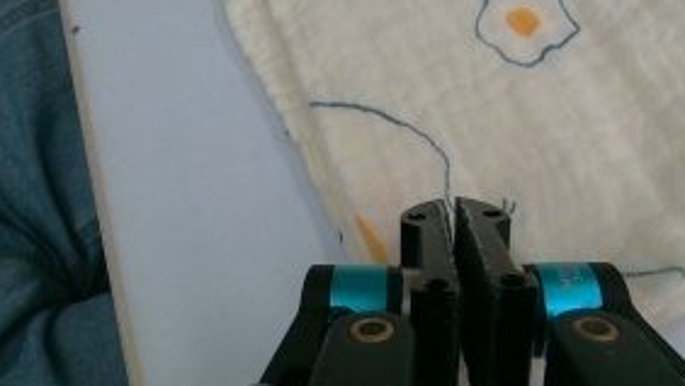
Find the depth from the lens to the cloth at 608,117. 12.2 centimeters
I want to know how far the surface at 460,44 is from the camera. 14.3 centimeters
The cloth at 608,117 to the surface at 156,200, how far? 11.4 centimeters
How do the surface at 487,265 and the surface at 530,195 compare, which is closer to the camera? the surface at 487,265
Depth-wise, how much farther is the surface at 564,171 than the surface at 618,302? 4.5 centimeters
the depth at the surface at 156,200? 13.9 centimeters
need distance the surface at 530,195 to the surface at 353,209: 4.1 centimeters
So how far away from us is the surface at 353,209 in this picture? 12.4 centimeters
